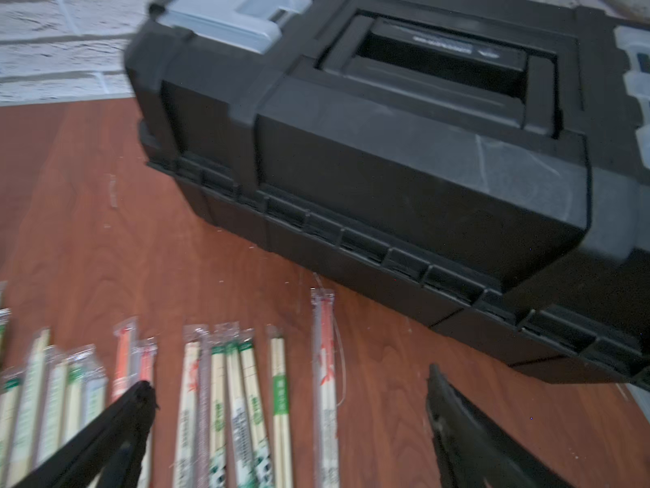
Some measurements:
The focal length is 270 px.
am i right that point (6, 28) is further from camera than point (403, 439)
(yes/no)

Yes.

Is point (583, 189) nearer to the camera than point (82, 25), or the other way round? Tell me briefly.

Closer: point (583, 189)

Camera distance of point (344, 96)? A rough figure will do. Tell me briefly.

Looks like 0.15 metres.

Checking: how far is point (583, 261) from my camera right now? A rough figure will do. Tell me briefly.

Approximately 0.14 metres.

Has point (618, 199) got more than 0.06 metres of space between it and the camera? (yes/no)

Yes.

How far from point (344, 96) is point (82, 25)? A rough figure will do. Tell me briefly.

Just about 0.42 metres.

Taking depth into account, what's the distance between point (6, 28) and point (583, 189)? A rough figure will do. Answer in a sentence.

It comes to 0.60 metres.

